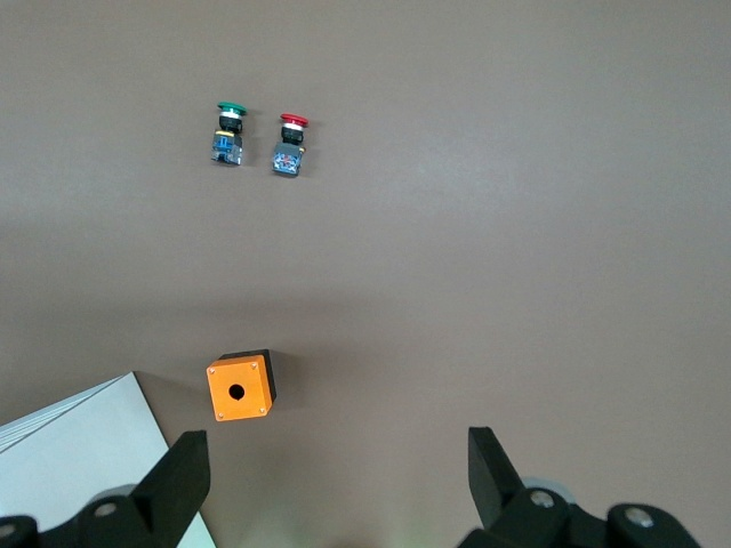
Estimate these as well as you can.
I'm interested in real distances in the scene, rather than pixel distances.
> how far pixel (103, 341) from pixel (279, 31)
About 0.522 metres.
> I'd like the distance from the camera to pixel (225, 483).
About 0.689 metres.
> Please tell me the depth of pixel (182, 335) as seen from the camera.
About 0.660 metres.
